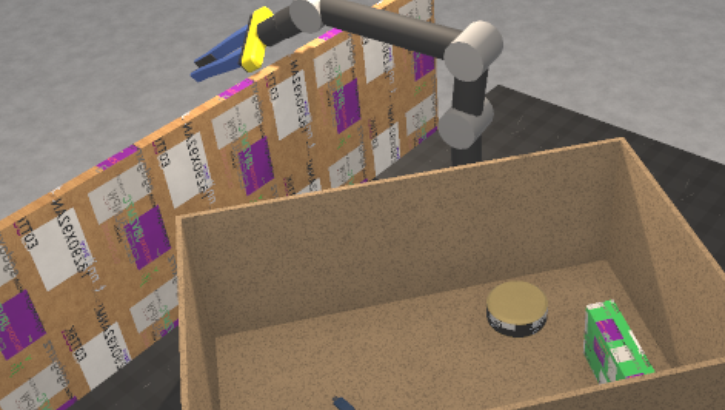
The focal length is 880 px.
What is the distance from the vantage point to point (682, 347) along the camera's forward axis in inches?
42.59

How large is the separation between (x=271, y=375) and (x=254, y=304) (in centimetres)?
10.3

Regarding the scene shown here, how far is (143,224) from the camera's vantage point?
1387mm

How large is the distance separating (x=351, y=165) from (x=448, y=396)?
0.706m

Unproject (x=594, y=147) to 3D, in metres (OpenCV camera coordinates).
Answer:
(0.313, -0.078, 1.166)

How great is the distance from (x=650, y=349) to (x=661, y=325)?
0.129 feet

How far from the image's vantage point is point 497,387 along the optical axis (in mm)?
1131

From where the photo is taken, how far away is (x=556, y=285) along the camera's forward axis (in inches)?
49.88

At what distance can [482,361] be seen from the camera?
1168 mm

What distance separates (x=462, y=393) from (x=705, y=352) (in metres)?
0.308

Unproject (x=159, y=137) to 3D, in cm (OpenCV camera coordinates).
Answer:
(-30.4, -10.0, 134.7)

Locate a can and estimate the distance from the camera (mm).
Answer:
[516, 309], 1190 mm

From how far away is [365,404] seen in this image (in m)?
1.131

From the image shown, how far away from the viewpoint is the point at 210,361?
44.65 inches

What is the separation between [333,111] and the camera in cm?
163.5
